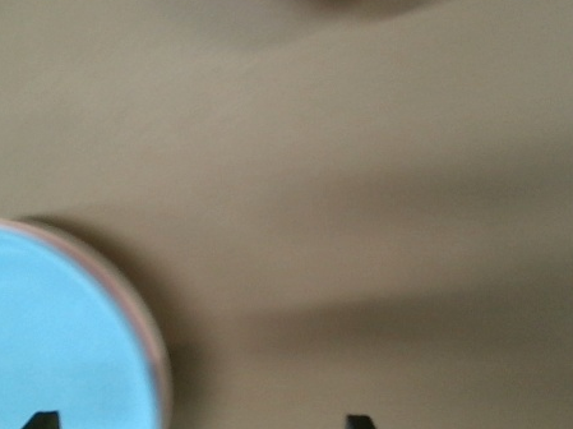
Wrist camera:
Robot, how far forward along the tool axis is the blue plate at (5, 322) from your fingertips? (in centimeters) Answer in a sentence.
The axial distance from the jaws to the blue plate is 14.5 centimetres.
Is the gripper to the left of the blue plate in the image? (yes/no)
no
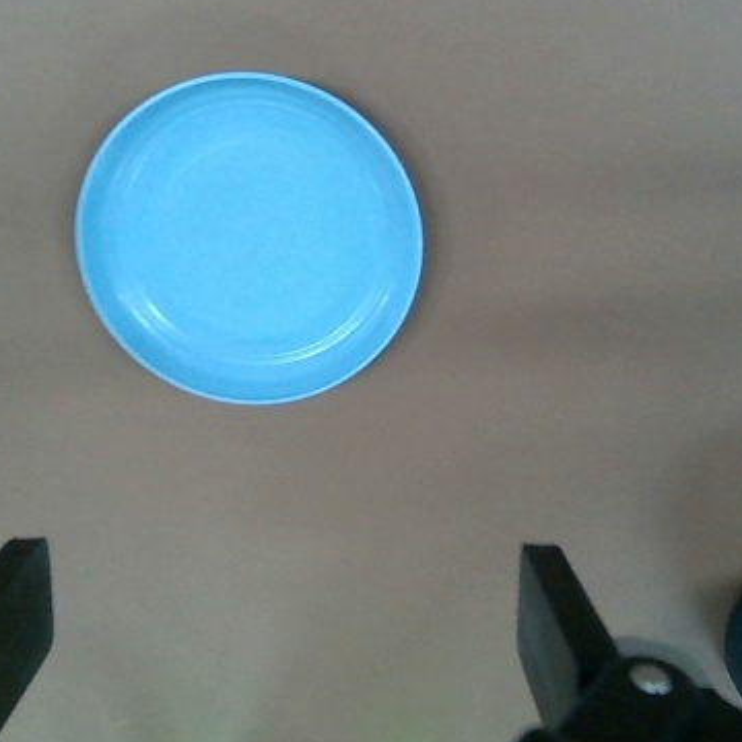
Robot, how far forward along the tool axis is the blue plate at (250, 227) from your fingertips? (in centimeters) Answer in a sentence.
The axial distance from the jaws to the blue plate is 31.4 centimetres.
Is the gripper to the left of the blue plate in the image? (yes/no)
no
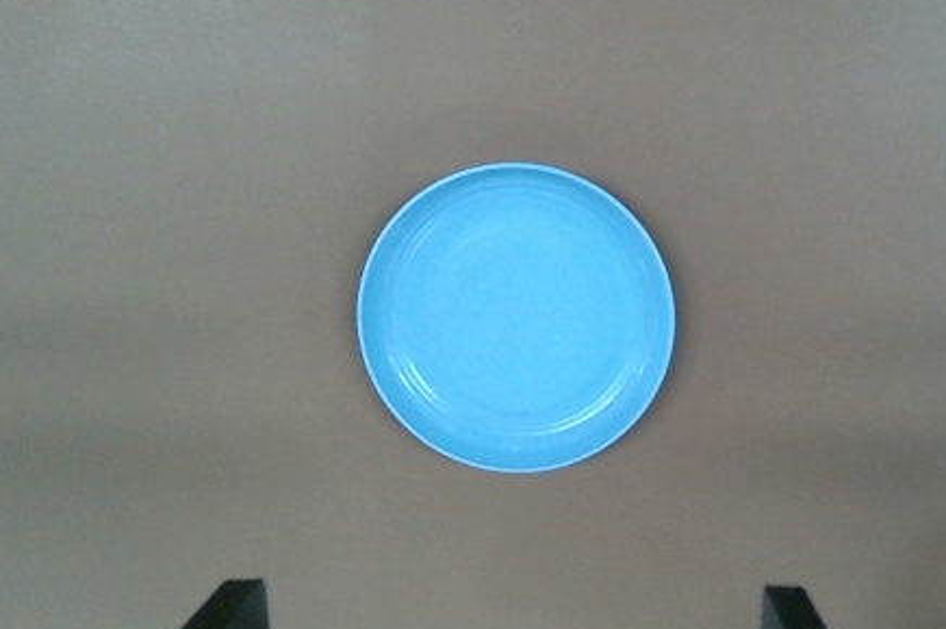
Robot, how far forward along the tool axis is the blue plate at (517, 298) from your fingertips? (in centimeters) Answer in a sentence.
The axial distance from the jaws to the blue plate is 37.8 centimetres.
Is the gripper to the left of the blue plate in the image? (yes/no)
no
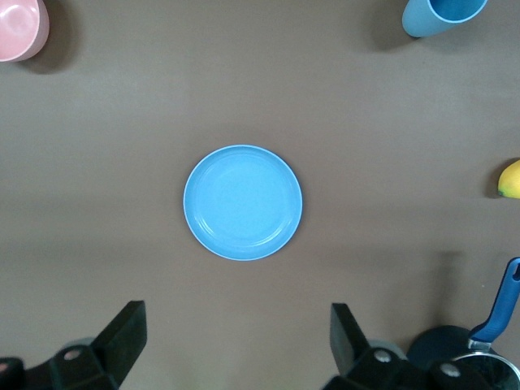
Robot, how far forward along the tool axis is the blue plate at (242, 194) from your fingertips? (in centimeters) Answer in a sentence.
The axial distance from the jaws to the blue plate is 37.8 centimetres.
